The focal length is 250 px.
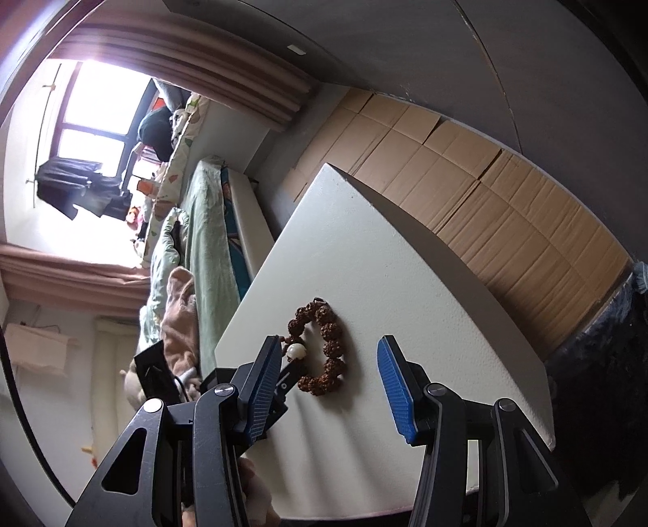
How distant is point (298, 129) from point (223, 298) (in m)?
1.199

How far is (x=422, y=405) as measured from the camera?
0.238 feet

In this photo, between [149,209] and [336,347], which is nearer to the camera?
[336,347]

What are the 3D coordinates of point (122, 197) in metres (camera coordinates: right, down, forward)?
(-1.853, -0.736, 1.588)

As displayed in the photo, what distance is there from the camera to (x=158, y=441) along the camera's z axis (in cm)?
4.7

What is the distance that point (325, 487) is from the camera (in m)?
0.202

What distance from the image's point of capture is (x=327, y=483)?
20.3 centimetres

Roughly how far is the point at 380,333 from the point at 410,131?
0.809 m

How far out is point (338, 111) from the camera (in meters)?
1.069

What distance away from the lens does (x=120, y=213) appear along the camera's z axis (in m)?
1.600

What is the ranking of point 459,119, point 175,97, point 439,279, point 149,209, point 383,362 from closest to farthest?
point 383,362, point 439,279, point 459,119, point 175,97, point 149,209

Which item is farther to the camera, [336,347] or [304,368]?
[304,368]

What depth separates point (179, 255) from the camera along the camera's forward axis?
89.5cm

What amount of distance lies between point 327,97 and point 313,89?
23.3cm

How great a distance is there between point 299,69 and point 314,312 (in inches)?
64.85

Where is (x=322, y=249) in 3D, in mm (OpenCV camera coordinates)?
(-6, -33, 272)

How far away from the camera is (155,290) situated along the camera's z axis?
2.998 feet
